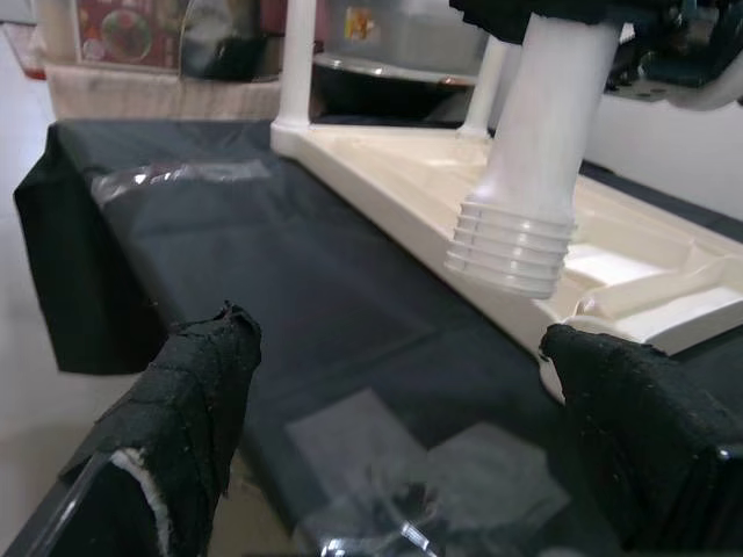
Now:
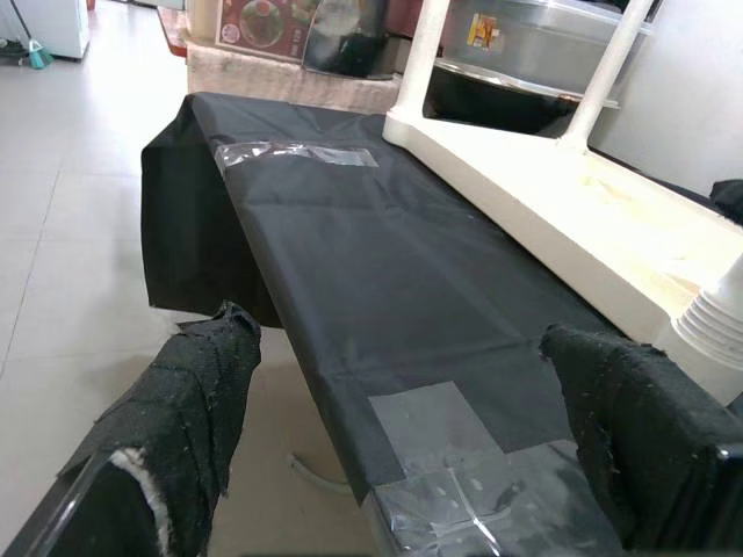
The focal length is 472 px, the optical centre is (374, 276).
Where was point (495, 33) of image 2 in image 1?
[370, 24]
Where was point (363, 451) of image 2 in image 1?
[286, 483]
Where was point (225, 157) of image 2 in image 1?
[103, 190]
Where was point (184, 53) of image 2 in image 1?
[42, 76]
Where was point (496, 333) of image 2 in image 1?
[406, 330]
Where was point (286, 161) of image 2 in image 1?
[171, 186]
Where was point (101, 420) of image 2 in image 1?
on the gripper
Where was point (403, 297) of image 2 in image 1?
[310, 311]
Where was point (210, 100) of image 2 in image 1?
[79, 128]
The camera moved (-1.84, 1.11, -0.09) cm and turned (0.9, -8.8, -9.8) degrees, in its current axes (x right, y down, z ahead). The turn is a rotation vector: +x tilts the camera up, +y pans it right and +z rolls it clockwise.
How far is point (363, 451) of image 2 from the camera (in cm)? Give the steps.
In image 1: (286, 483)
Lens distortion: small
Corrected for the turn = (286, 483) rotated by (-0.9, 8.8, 9.8) degrees = (325, 476)
Shift in x = 325 - 363 = -38 px
Pixels from centre = 325 - 374 = -49 px
Depth = (focal length · move right - pixels from centre · move ahead) / shift = (472 · (-1.84) - (-49) · (-0.09)) / (-38) = (-868.48 - 4.41) / (-38) = -872.89 / (-38) = 23.0 cm
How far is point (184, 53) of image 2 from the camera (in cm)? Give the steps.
In image 1: (42, 76)
Lens distortion: small
Corrected for the turn = (42, 76) rotated by (-0.9, 8.8, 9.8) degrees = (175, 58)
Shift in x = 175 - 184 = -9 px, too small to triangulate
Depth ≈ 94.5 cm
